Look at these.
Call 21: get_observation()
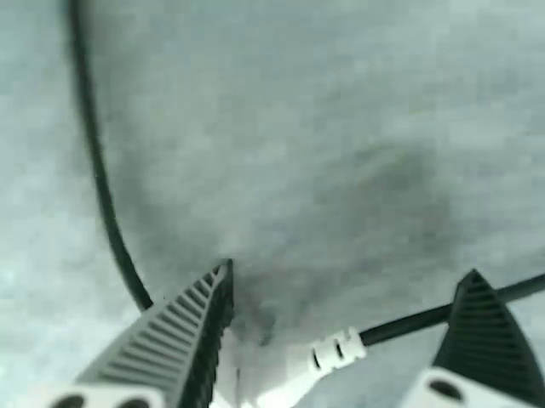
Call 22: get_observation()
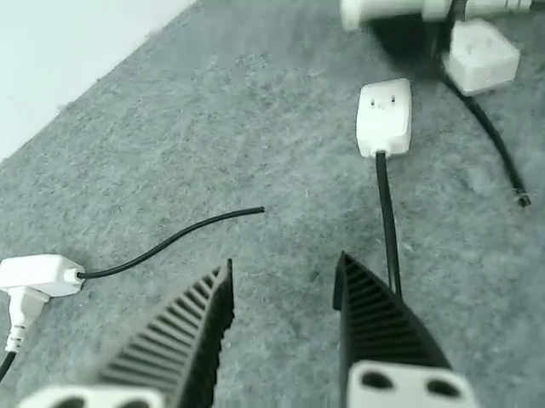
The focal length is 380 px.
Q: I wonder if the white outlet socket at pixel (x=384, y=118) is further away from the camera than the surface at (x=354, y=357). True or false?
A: True
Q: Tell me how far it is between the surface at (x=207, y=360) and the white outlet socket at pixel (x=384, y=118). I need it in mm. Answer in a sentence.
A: The vector from the surface at (x=207, y=360) to the white outlet socket at pixel (x=384, y=118) has a length of 178mm.
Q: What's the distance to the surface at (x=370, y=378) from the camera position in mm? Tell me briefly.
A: The depth of the surface at (x=370, y=378) is 78mm.
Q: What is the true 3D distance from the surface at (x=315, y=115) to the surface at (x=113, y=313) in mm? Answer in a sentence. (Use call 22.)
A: A string stretched from the surface at (x=315, y=115) to the surface at (x=113, y=313) would measure 188mm.
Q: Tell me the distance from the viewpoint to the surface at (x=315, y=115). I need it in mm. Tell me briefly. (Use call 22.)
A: The surface at (x=315, y=115) is at a depth of 273mm.
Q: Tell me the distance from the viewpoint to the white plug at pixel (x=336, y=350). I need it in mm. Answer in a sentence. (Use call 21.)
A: The photo places the white plug at pixel (x=336, y=350) at a depth of 112mm.
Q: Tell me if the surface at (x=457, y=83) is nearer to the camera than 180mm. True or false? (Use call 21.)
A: True
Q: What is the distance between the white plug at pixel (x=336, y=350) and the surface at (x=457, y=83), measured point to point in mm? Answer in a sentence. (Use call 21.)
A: Measured in 3D, the distance from the white plug at pixel (x=336, y=350) to the surface at (x=457, y=83) is 79mm.
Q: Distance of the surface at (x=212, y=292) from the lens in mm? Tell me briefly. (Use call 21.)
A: The camera depth at the surface at (x=212, y=292) is 102mm.
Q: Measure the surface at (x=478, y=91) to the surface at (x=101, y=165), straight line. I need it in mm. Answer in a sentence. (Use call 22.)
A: The distance of the surface at (x=478, y=91) from the surface at (x=101, y=165) is about 292mm.
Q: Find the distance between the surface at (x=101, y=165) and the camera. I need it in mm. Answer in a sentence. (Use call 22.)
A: Along the camera's viewing axis, the surface at (x=101, y=165) is 333mm out.
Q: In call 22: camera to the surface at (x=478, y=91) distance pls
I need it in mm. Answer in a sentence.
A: The estimated depth of the surface at (x=478, y=91) from the camera is 235mm.
